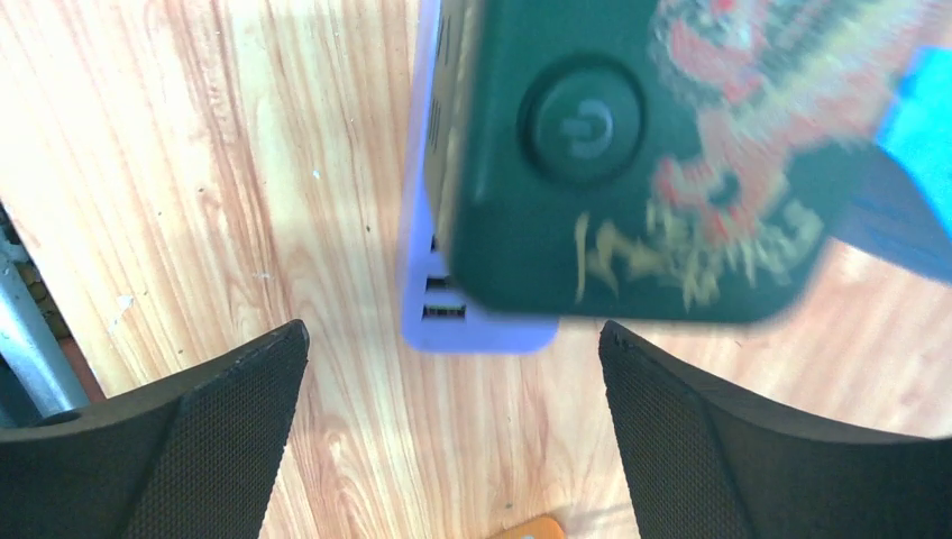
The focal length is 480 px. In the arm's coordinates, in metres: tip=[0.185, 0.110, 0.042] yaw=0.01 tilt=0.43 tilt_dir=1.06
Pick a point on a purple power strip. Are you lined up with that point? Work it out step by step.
Purple power strip: pixel (447, 326)
Spot straight below the gripper: (452, 330)
Gap right in the picture ≈ -0.003 m
Gap up in the picture ≈ 0.006 m
Picture right, in the arm's axes = (cos(yaw), sin(yaw)) = (cos(0.01), sin(0.01)) = (1.000, 0.010)
Picture up, in the arm's axes = (-sin(yaw), cos(yaw)) = (-0.010, 1.000)
Move = gap right * picture right + gap up * picture up = -0.003 * (1.000, 0.010) + 0.006 * (-0.010, 1.000) = (-0.003, 0.006) m
New position = tip + move = (0.185, 0.110) + (-0.003, 0.006) = (0.182, 0.116) m
Length of the move = sqrt((-0.003)^2 + 0.006^2) = 0.007 m
Lined up (within 0.02 m)? 0.007 < 0.02, so yes
